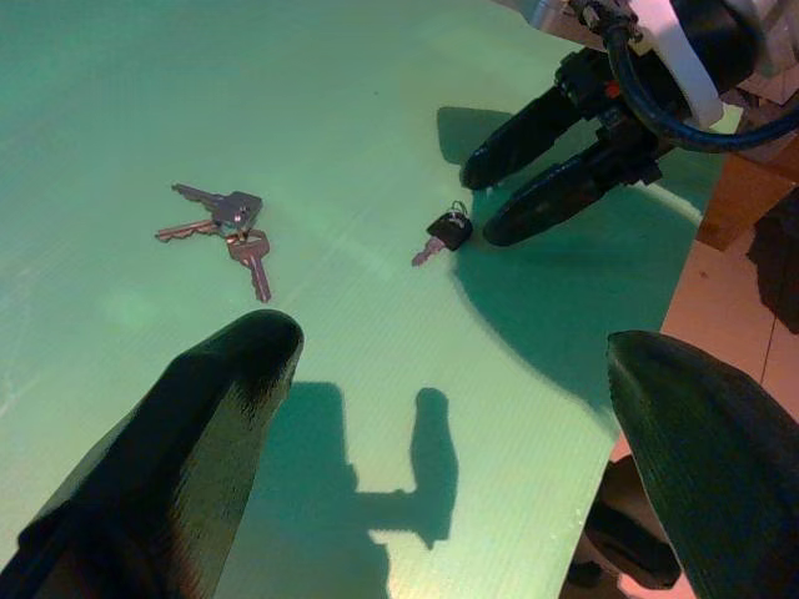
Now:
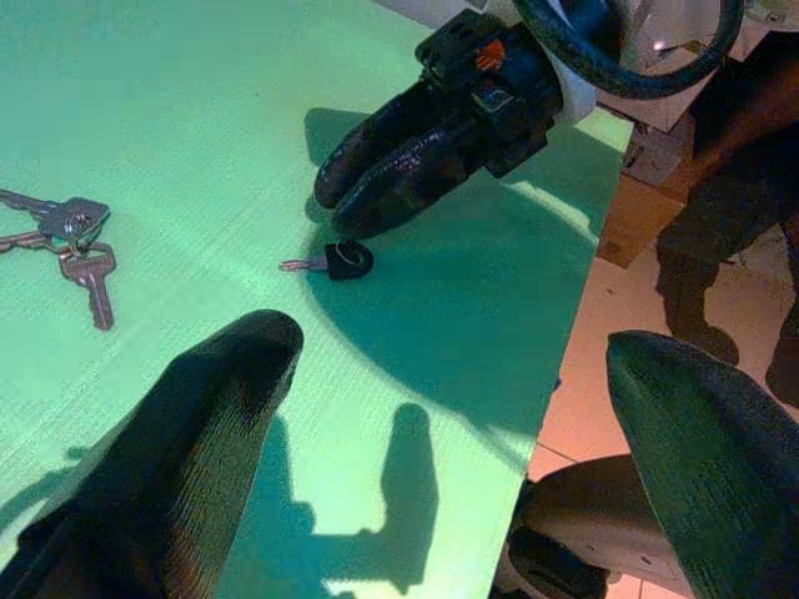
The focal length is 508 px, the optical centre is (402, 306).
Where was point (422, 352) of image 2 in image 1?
[528, 332]
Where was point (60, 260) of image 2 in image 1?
[228, 243]
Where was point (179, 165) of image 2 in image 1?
[314, 160]
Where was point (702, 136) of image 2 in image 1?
out of view
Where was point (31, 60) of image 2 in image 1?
[192, 70]
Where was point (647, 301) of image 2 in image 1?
[742, 285]
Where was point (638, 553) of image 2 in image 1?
hidden
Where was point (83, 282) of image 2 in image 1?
[246, 262]
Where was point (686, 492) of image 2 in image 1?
on the gripper
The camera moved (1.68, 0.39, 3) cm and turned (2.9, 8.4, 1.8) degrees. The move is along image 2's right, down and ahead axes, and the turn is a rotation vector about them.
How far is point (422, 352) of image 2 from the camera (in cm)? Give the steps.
Same point in image 1: (528, 332)
Lens distortion: small
Corrected for the turn = (528, 332) rotated by (-2.9, -8.4, -1.8) degrees = (453, 354)
Parallax in x = 453 - 422 = 31 px
Pixels from centre = 453 - 402 = 51 px
Depth = (focal length * move right - pixels from centre * move ahead) / parallax = (508 * 1.68 - 51 * 3) / 31 = (853.44 - 153) / 31 = 700.44 / 31 = 22.6 cm
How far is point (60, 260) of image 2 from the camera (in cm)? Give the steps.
Same point in image 1: (228, 243)
Lens distortion: small
Corrected for the turn = (228, 243) rotated by (-2.9, -8.4, -1.8) degrees = (139, 273)
Parallax in x = 139 - 60 = 79 px
Pixels from centre = 139 - 402 = -263 px
Depth = (focal length * move right - pixels from centre * move ahead) / parallax = (508 * 1.68 - (-263) * 3) / 79 = (853.44 - (-789)) / 79 = 1642.44 / 79 = 20.8 cm
